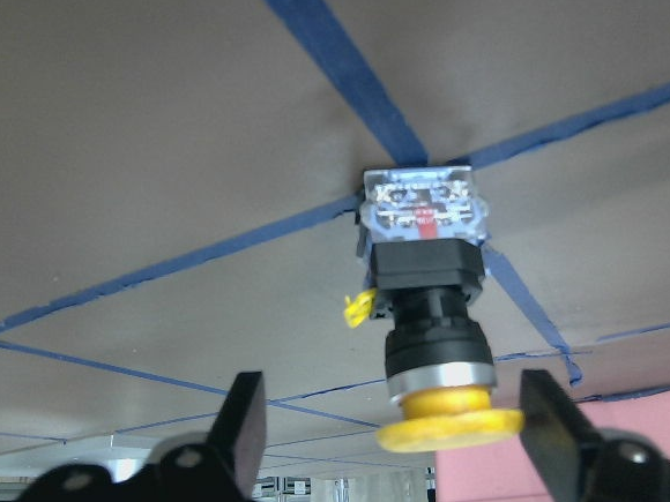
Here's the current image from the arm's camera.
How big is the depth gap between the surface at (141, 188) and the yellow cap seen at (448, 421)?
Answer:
1.5 in
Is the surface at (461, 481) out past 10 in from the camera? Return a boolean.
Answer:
True
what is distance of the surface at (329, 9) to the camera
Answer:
4.3 in
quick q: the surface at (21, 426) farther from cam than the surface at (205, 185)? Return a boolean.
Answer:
True
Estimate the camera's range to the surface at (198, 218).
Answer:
7.1 in
